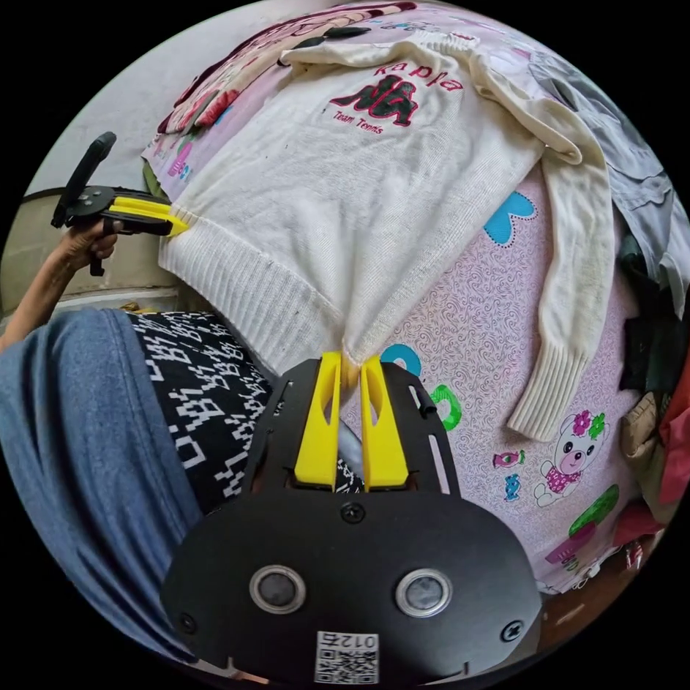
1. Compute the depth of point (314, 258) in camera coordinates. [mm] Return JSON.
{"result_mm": 256}
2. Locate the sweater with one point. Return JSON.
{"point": [361, 193]}
